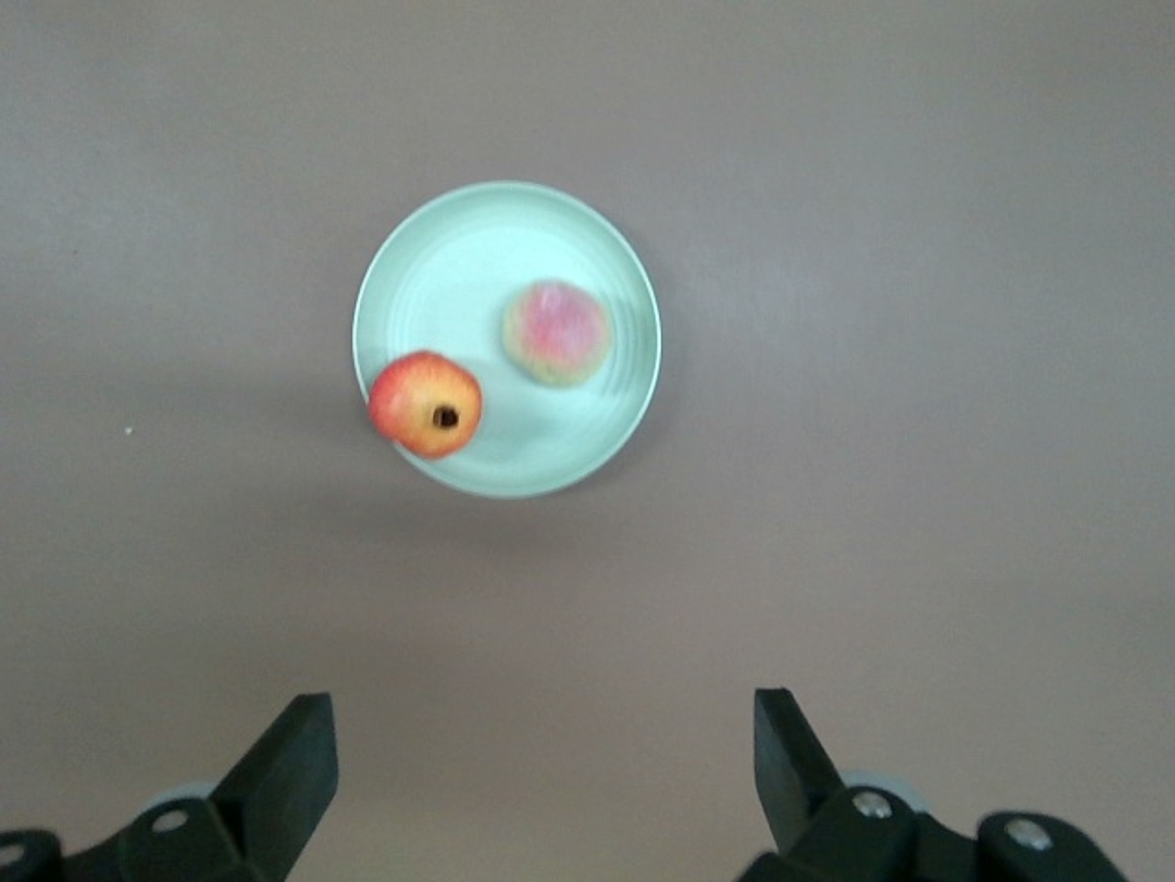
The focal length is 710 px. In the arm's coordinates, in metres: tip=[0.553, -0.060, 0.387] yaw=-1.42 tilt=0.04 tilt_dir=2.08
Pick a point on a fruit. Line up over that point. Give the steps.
Fruit: at (426, 399)
Where the gripper would land: (593, 457)
Offset right in the image ≈ -0.108 m
Offset up in the image ≈ 0.050 m
Image right, in the arm's axes = (cos(yaw), sin(yaw)) = (cos(-1.42), sin(-1.42)) = (0.150, -0.989)
Image up, in the arm's axes = (-sin(yaw), cos(yaw)) = (0.989, 0.150)
Move = offset right · image right + offset up · image up = -0.108 · (0.150, -0.989) + 0.050 · (0.989, 0.150) = (0.033, 0.114) m
Goal = tip + move = (0.553, -0.060) + (0.033, 0.114) = (0.586, 0.054) m
Length of the move = √(0.033² + 0.114²) = 0.119 m
Lined up before moving (within 0.02 m)? 0.119 ≥ 0.02, so no
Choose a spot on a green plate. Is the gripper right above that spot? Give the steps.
Green plate: at (443, 280)
Where the gripper would land: (593, 457)
Offset right in the image ≈ -0.109 m
Offset up in the image ≈ 0.133 m
Image right, in the arm's axes = (cos(yaw), sin(yaw)) = (cos(-1.42), sin(-1.42)) = (0.150, -0.989)
Image up, in the arm's axes = (-sin(yaw), cos(yaw)) = (0.989, 0.150)
Move = offset right · image right + offset up · image up = -0.109 · (0.150, -0.989) + 0.133 · (0.989, 0.150) = (0.115, 0.128) m
Goal = tip + move = (0.553, -0.060) + (0.115, 0.128) = (0.668, 0.068) m
Length of the move = √(0.115² + 0.128²) = 0.172 m
Lined up (within 0.02 m)? 0.172 ≥ 0.02, so no
